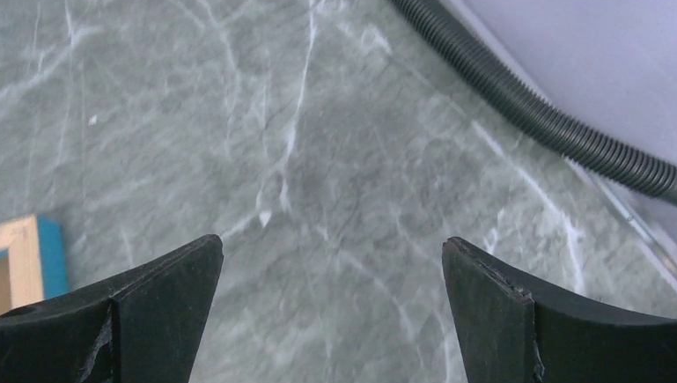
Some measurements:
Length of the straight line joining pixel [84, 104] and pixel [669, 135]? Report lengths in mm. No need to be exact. Approx. 385 mm
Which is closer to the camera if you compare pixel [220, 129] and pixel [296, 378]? Pixel [296, 378]
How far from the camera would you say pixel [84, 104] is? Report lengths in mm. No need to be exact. Approx. 258 mm
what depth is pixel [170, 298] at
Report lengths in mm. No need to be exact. Approx. 107 mm
